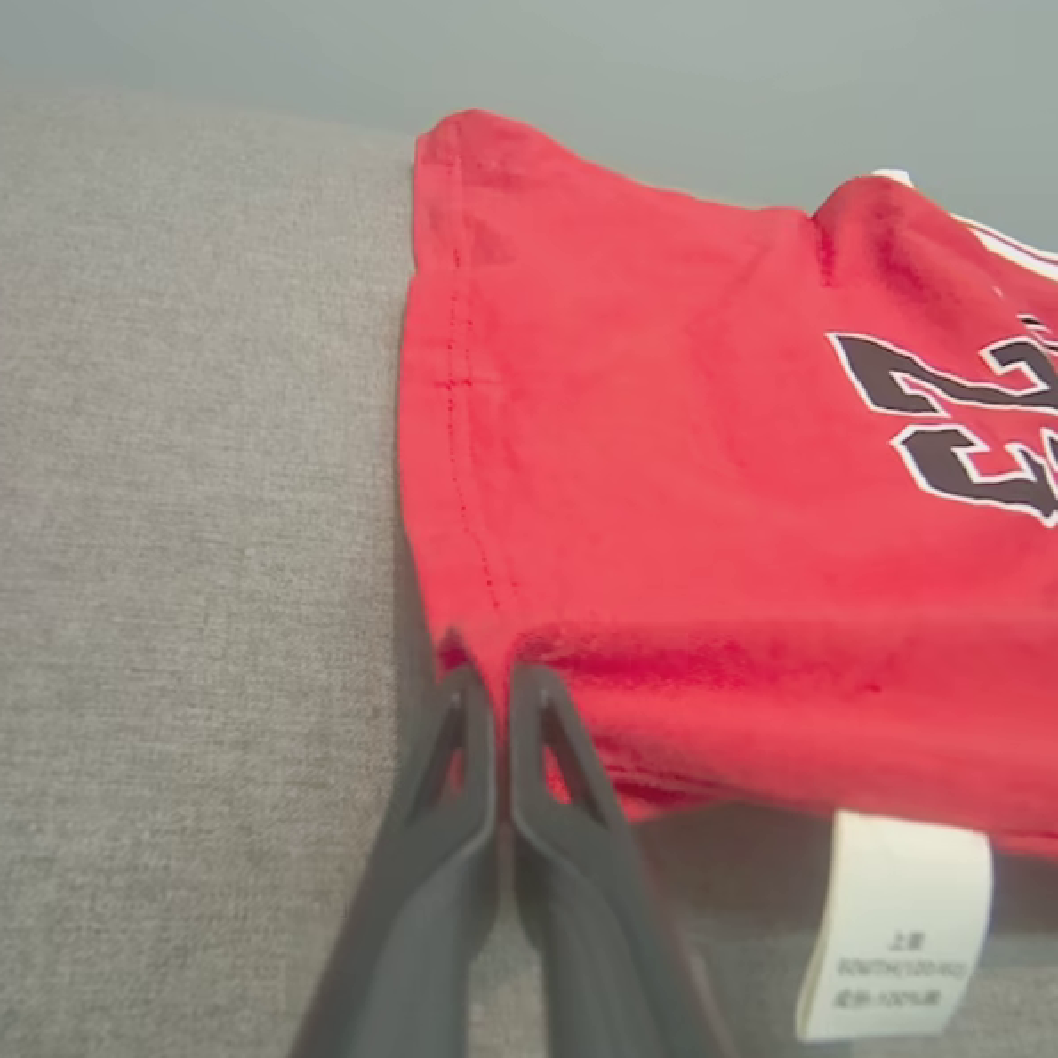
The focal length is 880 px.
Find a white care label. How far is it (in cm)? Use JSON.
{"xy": [909, 886], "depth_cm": 12.1}
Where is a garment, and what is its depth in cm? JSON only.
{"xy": [964, 557], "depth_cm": 21.8}
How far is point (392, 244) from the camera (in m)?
0.272
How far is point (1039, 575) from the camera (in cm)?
21.9
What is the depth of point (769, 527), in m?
0.209
